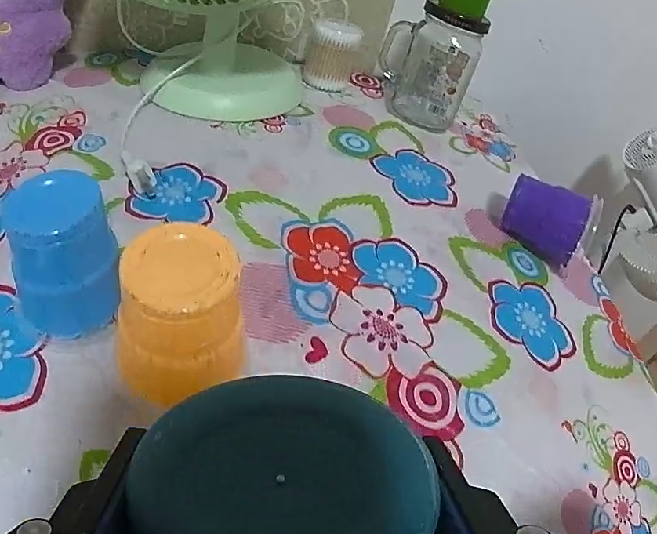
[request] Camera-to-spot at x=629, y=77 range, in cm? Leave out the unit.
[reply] 65.1
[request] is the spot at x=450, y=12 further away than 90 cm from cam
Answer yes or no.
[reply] No
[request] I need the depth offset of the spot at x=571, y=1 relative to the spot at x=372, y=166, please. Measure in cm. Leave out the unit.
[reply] 11.2
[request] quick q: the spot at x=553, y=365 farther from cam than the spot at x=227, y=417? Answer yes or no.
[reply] Yes
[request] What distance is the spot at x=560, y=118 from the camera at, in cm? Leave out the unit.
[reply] 70.7
